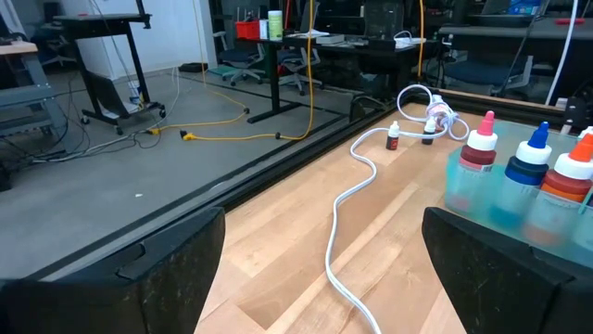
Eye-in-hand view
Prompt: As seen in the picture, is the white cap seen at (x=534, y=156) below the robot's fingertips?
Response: No.

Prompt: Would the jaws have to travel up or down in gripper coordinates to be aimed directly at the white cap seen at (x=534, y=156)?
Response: Down.

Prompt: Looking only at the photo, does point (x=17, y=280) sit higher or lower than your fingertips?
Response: Lower.

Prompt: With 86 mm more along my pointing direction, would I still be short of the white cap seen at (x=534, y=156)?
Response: Yes.

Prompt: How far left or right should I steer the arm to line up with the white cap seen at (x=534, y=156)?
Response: 226 mm to the right.

